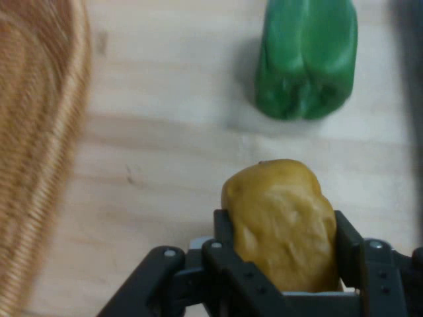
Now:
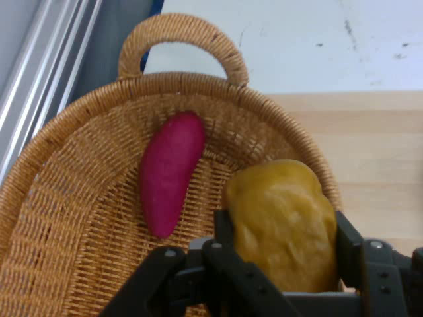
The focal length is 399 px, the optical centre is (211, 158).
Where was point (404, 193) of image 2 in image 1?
[199, 77]
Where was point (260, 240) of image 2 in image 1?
moved
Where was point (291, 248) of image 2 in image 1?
moved
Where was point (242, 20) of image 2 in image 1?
out of view
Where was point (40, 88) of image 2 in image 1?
out of view
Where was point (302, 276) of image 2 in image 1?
moved
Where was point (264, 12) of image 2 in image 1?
out of view
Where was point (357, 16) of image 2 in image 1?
out of view
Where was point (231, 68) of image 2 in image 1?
out of view
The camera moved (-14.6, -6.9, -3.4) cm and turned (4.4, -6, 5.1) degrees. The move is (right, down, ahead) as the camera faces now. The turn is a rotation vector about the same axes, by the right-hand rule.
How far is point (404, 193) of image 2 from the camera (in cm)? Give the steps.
In image 1: (199, 77)
Lens distortion: small
Corrected for the turn = (199, 77) rotated by (-4.4, 6, -5.1) degrees = (235, 108)
Shift in x = 235 - 404 = -169 px
Pixels from centre = 235 - 211 = 24 px
Depth = (focal length × move right - pixels from centre × move ahead) / shift = (399 × (-14.6) - 24 × (-3.4)) / (-169) = (-5825.4 - (-81.6)) / (-169) = -5743.8 / (-169) = 34.0 cm
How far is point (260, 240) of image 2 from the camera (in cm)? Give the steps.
In image 1: it moved, so can't triangulate
Depth by eye ≈ 15.5 cm
